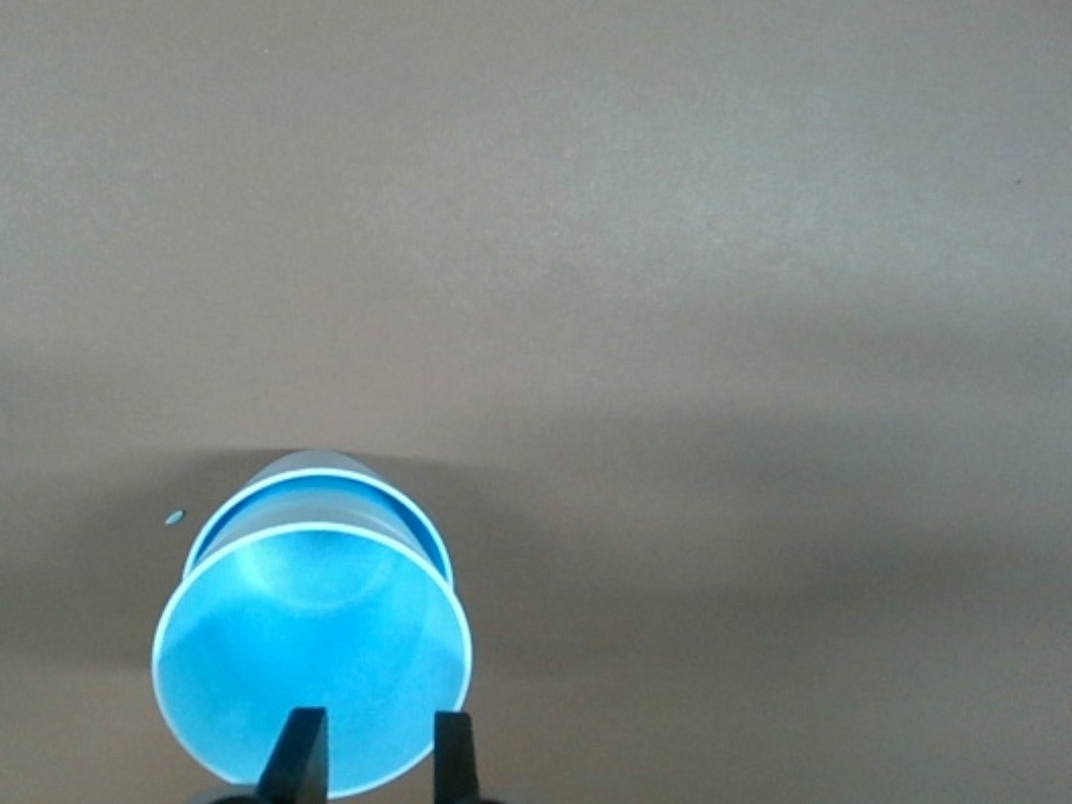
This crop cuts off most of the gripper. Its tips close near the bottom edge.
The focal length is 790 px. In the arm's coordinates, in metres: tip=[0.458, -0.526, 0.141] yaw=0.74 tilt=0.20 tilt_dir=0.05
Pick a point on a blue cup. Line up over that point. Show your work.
Blue cup: pixel (315, 599)
Where the gripper would land: (345, 576)
Offset right in the picture ≈ -0.011 m
Offset up in the picture ≈ -0.009 m
Picture right, in the arm's axes = (cos(yaw), sin(yaw)) = (cos(0.74), sin(0.74)) = (0.738, 0.674)
Picture up, in the arm's axes = (-sin(yaw), cos(yaw)) = (-0.674, 0.738)
Move = offset right · picture right + offset up · picture up = -0.011 · (0.738, 0.674) + (-0.009) · (-0.674, 0.738) = (-0.002, -0.014) m
Goal = tip + move = (0.458, -0.526) + (-0.002, -0.014) = (0.456, -0.540) m
Length of the move = √((-0.002)² + (-0.014)²) = 0.014 m
Already lined up (within 0.02 m)? 0.014 < 0.02, so yes
